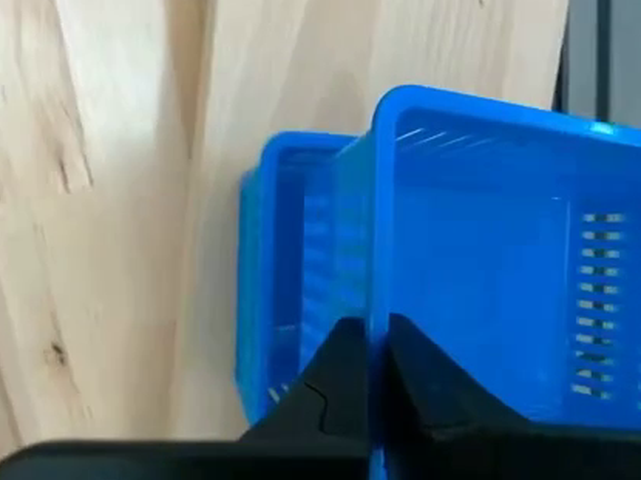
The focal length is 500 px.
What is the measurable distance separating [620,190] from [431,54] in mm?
110

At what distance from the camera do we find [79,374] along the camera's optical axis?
0.752 ft

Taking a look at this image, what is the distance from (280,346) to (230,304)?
4.2cm

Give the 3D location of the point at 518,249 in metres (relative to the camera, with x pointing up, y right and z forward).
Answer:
(-0.004, 0.082, 0.208)

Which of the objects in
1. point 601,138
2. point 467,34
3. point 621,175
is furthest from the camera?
point 467,34

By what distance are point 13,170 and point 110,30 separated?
0.242 feet

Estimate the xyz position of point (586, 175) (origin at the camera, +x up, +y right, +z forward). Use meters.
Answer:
(0.023, 0.093, 0.176)

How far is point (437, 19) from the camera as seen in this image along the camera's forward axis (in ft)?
0.82

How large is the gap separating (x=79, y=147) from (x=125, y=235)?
0.04m

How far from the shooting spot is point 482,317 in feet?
0.66

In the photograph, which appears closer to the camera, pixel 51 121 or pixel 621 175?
pixel 621 175

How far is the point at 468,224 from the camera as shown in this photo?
199 millimetres

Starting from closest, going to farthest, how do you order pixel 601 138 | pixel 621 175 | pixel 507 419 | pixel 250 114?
pixel 507 419, pixel 601 138, pixel 621 175, pixel 250 114

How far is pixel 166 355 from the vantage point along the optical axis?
0.25 metres

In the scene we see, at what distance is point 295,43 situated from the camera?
213 mm

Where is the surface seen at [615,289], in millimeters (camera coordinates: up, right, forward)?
(-21, 122, 207)

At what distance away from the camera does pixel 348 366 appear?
0.08m

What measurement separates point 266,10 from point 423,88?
125 mm

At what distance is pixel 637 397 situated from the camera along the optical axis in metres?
0.20

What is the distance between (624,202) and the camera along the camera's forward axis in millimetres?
201

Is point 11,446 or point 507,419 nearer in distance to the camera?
point 507,419

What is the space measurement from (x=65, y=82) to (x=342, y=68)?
0.12 meters

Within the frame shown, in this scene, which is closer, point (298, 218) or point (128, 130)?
point (298, 218)
